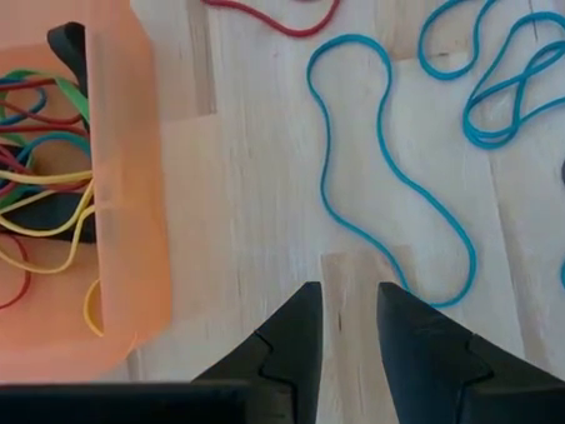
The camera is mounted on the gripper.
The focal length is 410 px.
Tell me which way, left or right, the TCP should go for the orange bin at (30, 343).
=> Left, no doubt.
how far till the fingertips are even with the orange bin
=> Close to 2.9 inches.
To have my jaws aim straight at the orange bin, which way in my camera view: up or down?
=> Should be down.
